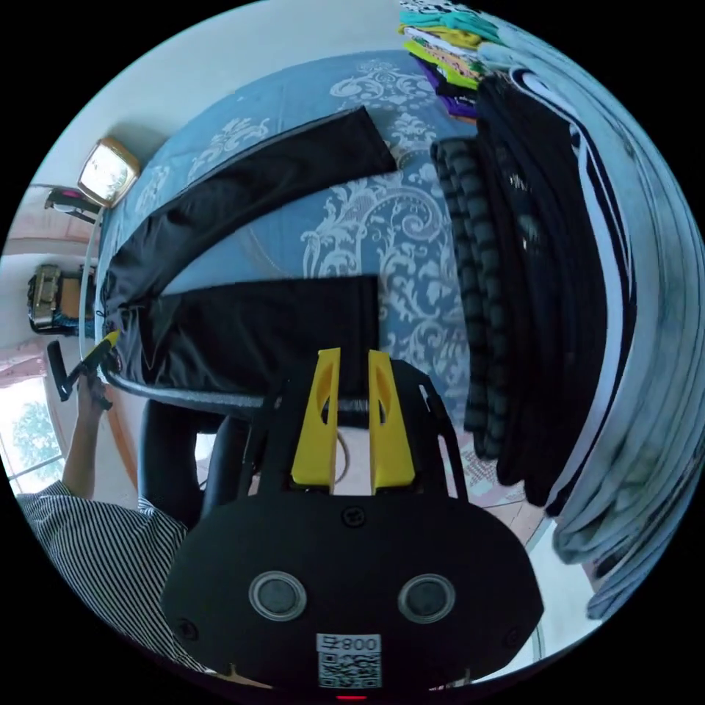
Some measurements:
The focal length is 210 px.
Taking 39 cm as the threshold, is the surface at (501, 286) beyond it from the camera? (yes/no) No
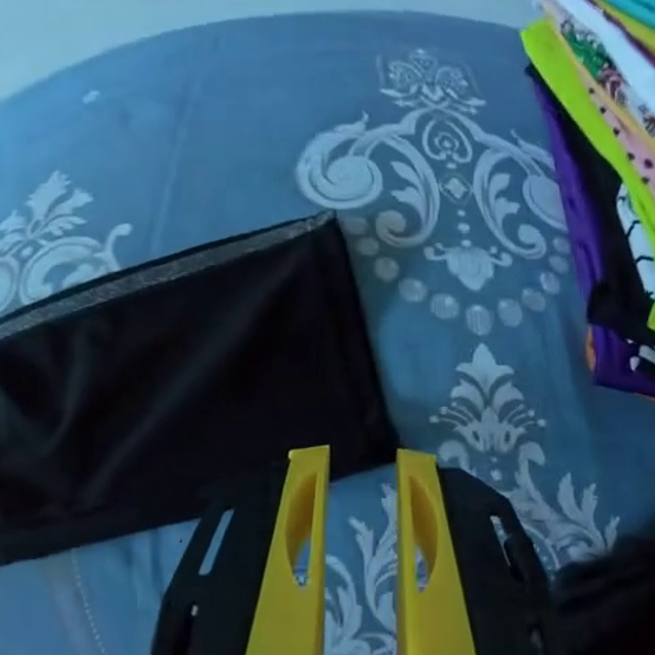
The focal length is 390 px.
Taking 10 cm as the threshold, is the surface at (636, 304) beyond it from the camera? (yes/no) Yes
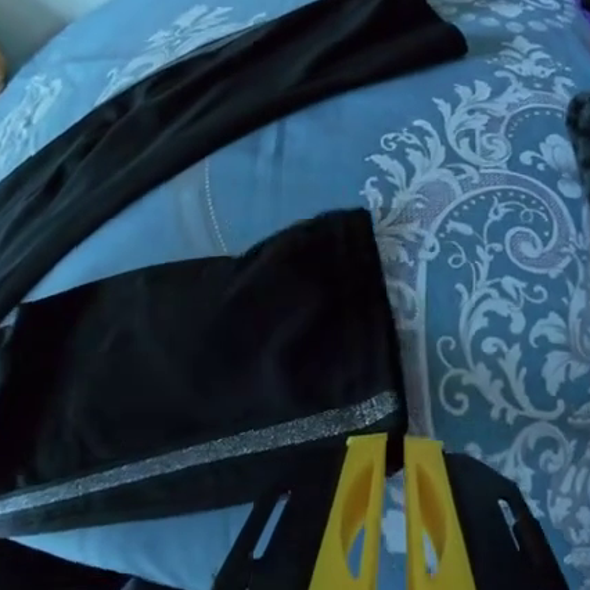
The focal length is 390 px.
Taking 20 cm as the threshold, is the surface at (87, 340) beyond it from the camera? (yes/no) Yes
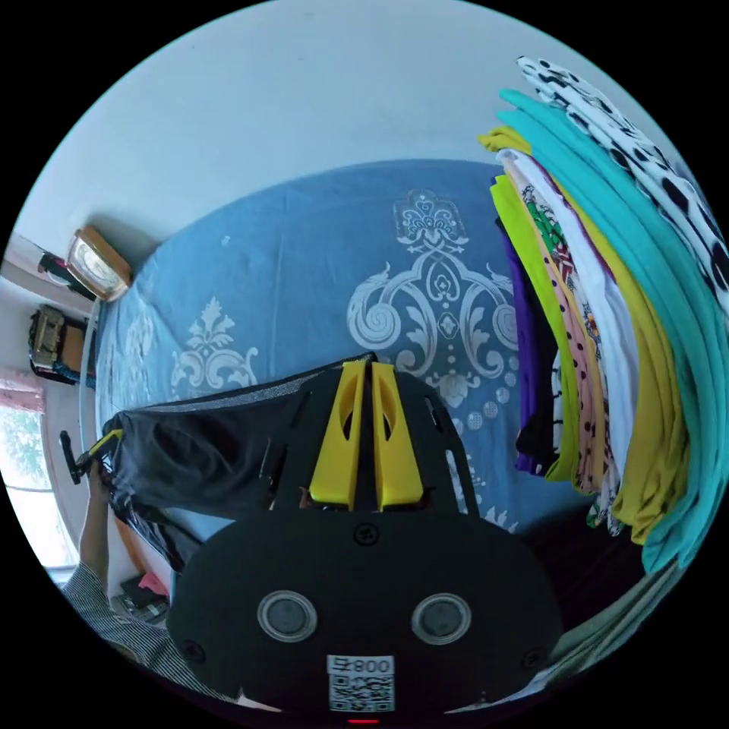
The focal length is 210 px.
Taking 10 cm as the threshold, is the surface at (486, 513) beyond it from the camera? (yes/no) Yes
